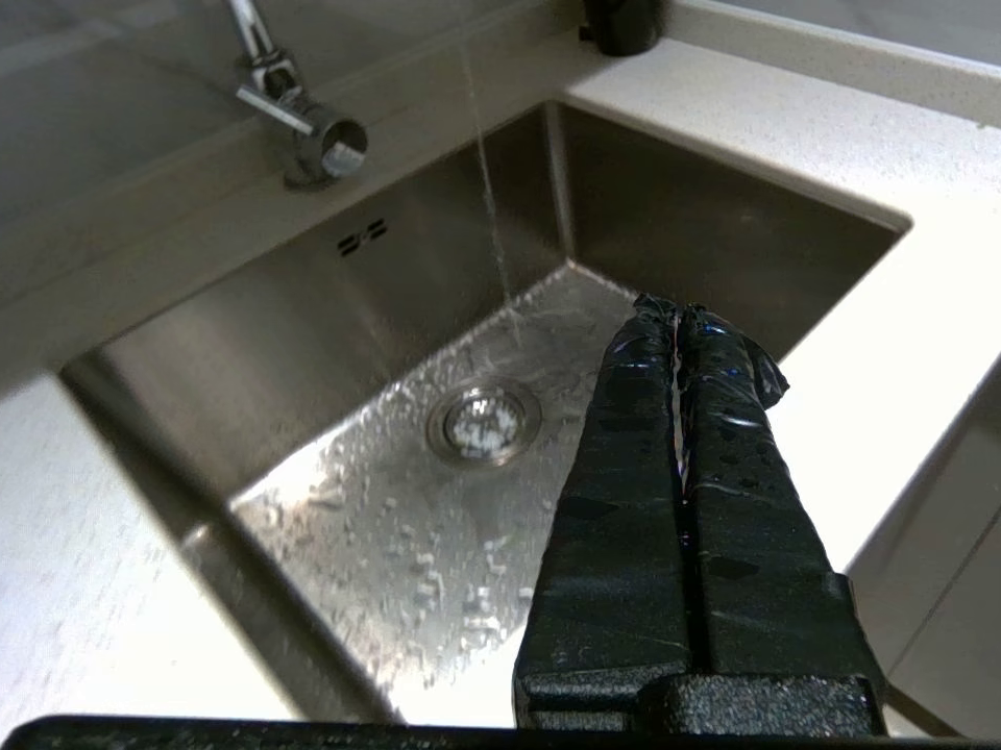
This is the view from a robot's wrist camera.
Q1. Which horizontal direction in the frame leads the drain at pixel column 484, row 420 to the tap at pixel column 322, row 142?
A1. Left.

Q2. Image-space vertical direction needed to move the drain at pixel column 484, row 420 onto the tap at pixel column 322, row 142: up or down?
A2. Up.

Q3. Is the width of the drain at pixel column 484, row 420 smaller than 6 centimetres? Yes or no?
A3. No.

